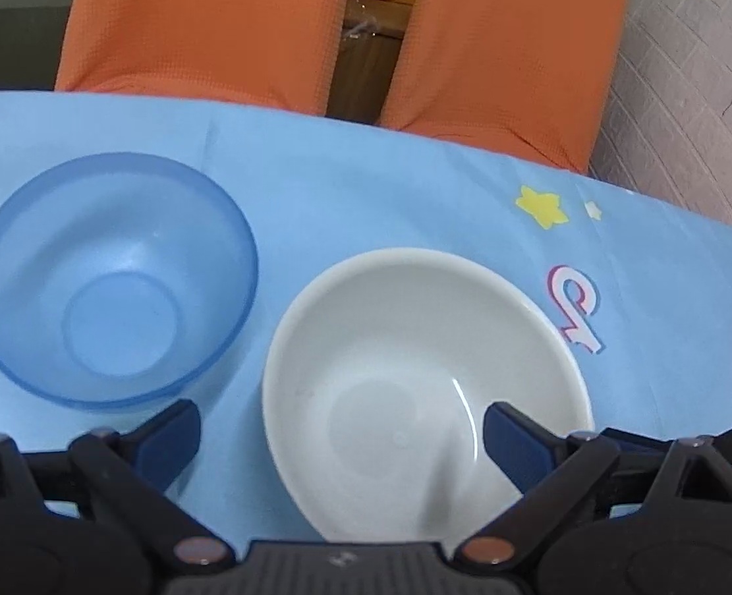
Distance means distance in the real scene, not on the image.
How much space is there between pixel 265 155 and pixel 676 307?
0.28 metres

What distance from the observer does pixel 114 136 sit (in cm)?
22.0

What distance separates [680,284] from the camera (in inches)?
11.97

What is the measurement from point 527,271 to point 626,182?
737 millimetres

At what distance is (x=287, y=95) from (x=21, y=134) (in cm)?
45.1

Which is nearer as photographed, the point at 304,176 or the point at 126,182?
the point at 126,182

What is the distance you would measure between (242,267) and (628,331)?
0.22m

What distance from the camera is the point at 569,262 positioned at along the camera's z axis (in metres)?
0.27

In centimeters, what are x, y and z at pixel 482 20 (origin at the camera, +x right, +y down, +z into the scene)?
(17.1, -39.7, 61.3)

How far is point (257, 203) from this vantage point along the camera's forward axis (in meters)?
0.22

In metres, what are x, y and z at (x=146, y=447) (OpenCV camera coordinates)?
(-0.050, 0.035, 0.101)

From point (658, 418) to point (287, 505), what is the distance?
0.20 metres

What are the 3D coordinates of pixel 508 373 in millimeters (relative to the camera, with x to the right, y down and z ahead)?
(56, 29, 184)

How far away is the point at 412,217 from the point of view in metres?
0.25

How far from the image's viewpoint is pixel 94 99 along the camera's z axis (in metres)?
0.23

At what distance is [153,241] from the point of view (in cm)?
18.5

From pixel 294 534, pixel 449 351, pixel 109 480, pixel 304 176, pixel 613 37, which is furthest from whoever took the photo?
pixel 613 37

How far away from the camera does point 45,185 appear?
148mm

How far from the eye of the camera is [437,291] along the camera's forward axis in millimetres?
180

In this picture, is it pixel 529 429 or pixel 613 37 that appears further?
pixel 613 37

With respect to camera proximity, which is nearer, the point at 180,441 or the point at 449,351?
the point at 180,441

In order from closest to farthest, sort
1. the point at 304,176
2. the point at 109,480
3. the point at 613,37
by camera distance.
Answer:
1. the point at 109,480
2. the point at 304,176
3. the point at 613,37

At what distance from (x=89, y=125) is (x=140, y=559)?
0.24m
